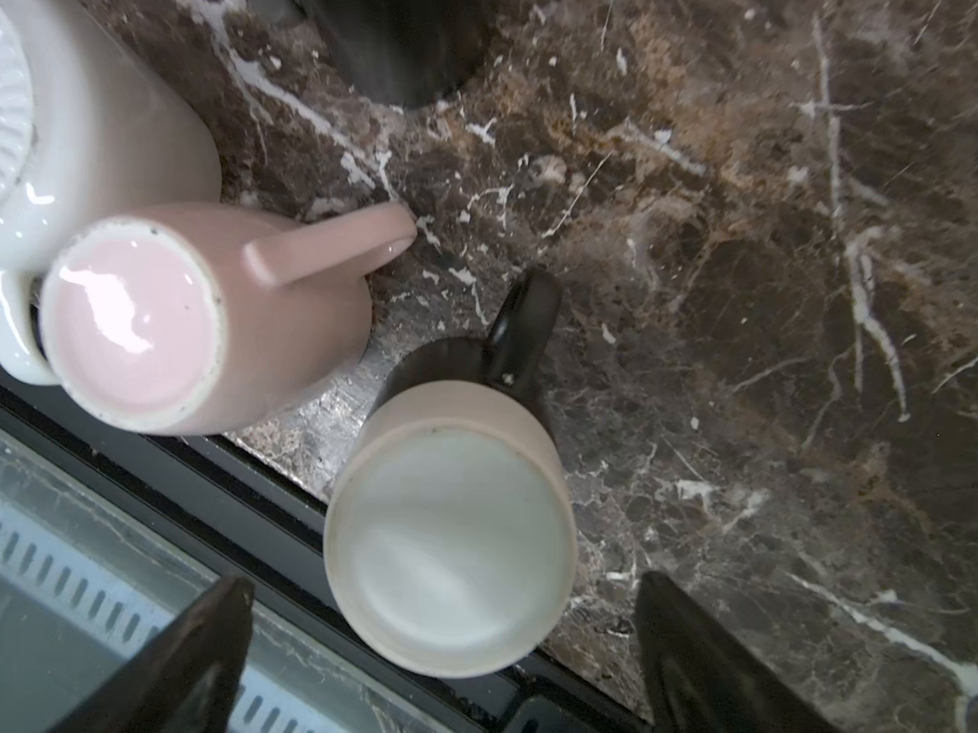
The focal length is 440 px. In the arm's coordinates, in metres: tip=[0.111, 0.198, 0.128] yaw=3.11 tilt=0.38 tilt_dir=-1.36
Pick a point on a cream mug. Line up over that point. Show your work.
Cream mug: at (0, 129)
Where the gripper would land: (461, 431)
Error right in the image ≈ -0.130 m
Error up in the image ≈ 0.106 m
Image right, in the arm's axes = (cos(yaw), sin(yaw)) = (cos(3.11), sin(3.11)) = (-1.000, 0.032)
Image up, in the arm's axes = (-sin(yaw), cos(yaw)) = (-0.032, -1.000)
Move = error right * image right + error up * image up = -0.130 * (-1.000, 0.032) + 0.106 * (-0.032, -1.000) = (0.127, -0.110) m
New position = tip + move = (0.111, 0.198) + (0.127, -0.110) = (0.238, 0.088) m
Length of the move = sqrt(0.127^2 + (-0.110)^2) = 0.168 m
Lined up before moving (within 0.02 m)? 0.168 >= 0.02, so no
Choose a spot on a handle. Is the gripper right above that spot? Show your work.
Handle: at (0, 290)
Where the gripper would land: (461, 431)
Error right in the image ≈ -0.146 m
Error up in the image ≈ 0.062 m
Image right, in the arm's axes = (cos(yaw), sin(yaw)) = (cos(3.11), sin(3.11)) = (-1.000, 0.032)
Image up, in the arm's axes = (-sin(yaw), cos(yaw)) = (-0.032, -1.000)
Move = error right * image right + error up * image up = -0.146 * (-1.000, 0.032) + 0.062 * (-0.032, -1.000) = (0.144, -0.067) m
New position = tip + move = (0.111, 0.198) + (0.144, -0.067) = (0.255, 0.131) m
Length of the move = sqrt(0.144^2 + (-0.067)^2) = 0.159 m
Lined up (within 0.02 m)? 0.159 >= 0.02, so no
